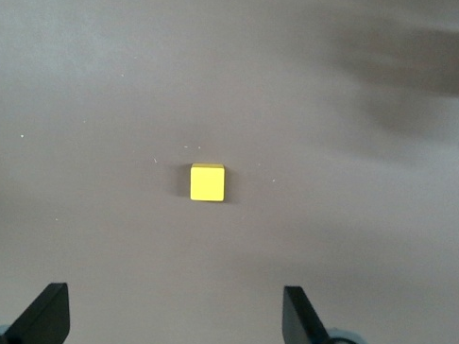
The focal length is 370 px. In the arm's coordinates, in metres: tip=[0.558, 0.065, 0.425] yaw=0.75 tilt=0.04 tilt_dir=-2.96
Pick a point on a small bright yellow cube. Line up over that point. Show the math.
Small bright yellow cube: pixel (206, 175)
Spot straight below the gripper: (201, 178)
Offset right in the image ≈ 0.007 m
Offset up in the image ≈ 0.004 m
Image right, in the arm's axes = (cos(yaw), sin(yaw)) = (cos(0.75), sin(0.75)) = (0.732, 0.682)
Image up, in the arm's axes = (-sin(yaw), cos(yaw)) = (-0.682, 0.732)
Move = offset right × image right + offset up × image up = 0.007 × (0.732, 0.682) + 0.004 × (-0.682, 0.732) = (0.002, 0.008) m
New position = tip + move = (0.558, 0.065) + (0.002, 0.008) = (0.560, 0.073) m
Distance to move = √(0.002² + 0.008²) = 0.008 m
Already lined up (within 0.02 m)? 0.008 < 0.02, so yes
